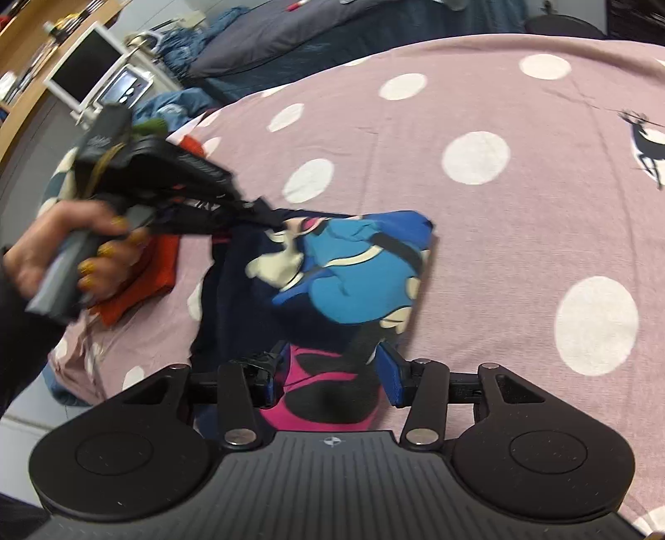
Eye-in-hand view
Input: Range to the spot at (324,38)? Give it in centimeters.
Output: The camera is 76.2 cm from the spot at (324,38).
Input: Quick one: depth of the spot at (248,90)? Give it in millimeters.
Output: Close to 1234 mm.
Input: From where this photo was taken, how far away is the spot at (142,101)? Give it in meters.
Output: Maybe 0.926 m.
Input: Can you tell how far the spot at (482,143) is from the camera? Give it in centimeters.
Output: 27.8 cm.
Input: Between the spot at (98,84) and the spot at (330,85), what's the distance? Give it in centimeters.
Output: Just about 115.5 cm.
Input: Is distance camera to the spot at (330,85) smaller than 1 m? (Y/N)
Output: Y.
